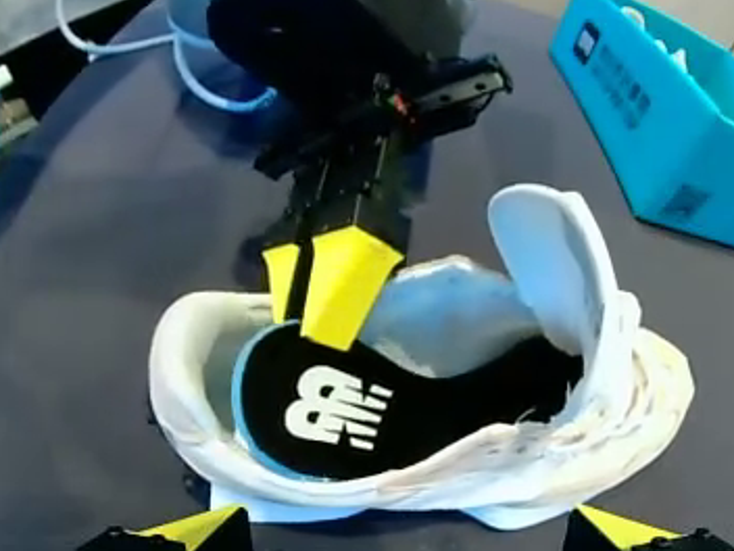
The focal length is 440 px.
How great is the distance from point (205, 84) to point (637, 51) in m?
0.449

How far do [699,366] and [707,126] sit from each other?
20.1cm

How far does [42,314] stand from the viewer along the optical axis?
25.4cm

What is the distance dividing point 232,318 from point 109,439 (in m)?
0.138

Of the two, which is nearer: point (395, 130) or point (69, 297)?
point (395, 130)

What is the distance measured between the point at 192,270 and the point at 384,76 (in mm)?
185

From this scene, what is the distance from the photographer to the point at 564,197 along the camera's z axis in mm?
112

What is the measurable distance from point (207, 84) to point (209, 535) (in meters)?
0.454

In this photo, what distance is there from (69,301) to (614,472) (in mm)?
353

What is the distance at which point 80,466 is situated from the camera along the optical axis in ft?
0.655

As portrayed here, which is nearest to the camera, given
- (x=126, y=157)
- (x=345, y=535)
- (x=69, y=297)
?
(x=345, y=535)

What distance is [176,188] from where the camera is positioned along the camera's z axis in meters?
0.326

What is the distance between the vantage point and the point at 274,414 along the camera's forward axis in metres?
0.145

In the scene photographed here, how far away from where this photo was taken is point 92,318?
0.255 meters

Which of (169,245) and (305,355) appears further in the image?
(169,245)

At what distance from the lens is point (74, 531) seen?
0.580 feet

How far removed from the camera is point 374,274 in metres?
0.150

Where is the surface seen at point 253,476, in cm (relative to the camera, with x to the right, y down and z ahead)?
(-4.0, 6.6, 13.4)

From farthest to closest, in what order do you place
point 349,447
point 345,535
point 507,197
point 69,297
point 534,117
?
point 534,117
point 69,297
point 345,535
point 349,447
point 507,197

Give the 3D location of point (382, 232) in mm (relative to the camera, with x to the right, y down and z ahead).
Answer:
(5, -15, 150)

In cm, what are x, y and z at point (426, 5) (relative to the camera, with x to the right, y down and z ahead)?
(2.4, -13.0, 17.9)

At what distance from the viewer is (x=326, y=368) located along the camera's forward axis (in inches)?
6.41
